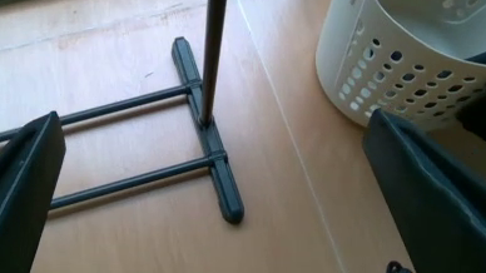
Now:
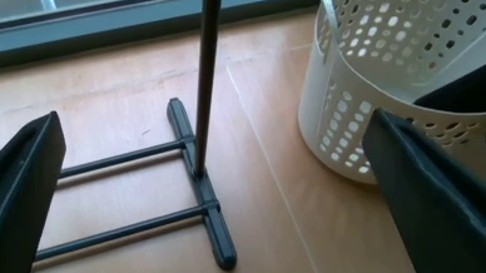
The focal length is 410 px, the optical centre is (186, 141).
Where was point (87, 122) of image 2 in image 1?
[85, 63]
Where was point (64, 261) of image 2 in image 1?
[68, 212]
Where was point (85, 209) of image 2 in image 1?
[86, 159]
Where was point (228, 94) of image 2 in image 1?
[239, 32]
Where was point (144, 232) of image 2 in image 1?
[148, 183]
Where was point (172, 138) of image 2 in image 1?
[177, 82]
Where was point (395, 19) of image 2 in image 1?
out of view
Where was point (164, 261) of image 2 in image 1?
[169, 214]
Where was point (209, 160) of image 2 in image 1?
[217, 107]
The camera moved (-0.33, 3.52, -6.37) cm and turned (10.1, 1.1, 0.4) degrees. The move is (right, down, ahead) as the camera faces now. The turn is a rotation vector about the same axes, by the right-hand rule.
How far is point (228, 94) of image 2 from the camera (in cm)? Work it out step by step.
Match in image 1: (239, 32)
Lens distortion: small
Without the rotation = (239, 32) rotated by (-10.1, -1.1, -0.4) degrees = (229, 106)
Parallax in y = 106 - 94 = 12 px
Pixels from centre = 106 - 141 = -35 px
Depth = (focal length × move down - pixels from centre × move ahead) / parallax = (410 × 3.52 - (-35) × (-6.37)) / 12 = (1443.2 - 222.95) / 12 = 1220.25 / 12 = 101.7 cm
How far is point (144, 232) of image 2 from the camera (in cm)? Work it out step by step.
Match in image 1: (148, 183)
Lens distortion: small
Without the rotation = (148, 183) rotated by (-10.1, -1.1, -0.4) degrees = (139, 259)
Parallax in y = 259 - 232 = 27 px
Pixels from centre = 259 - 141 = 118 px
Depth = (focal length × move down - pixels from centre × move ahead) / parallax = (410 × 3.52 - 118 × (-6.37)) / 27 = (1443.2 - (-751.66)) / 27 = 2194.86 / 27 = 81.3 cm
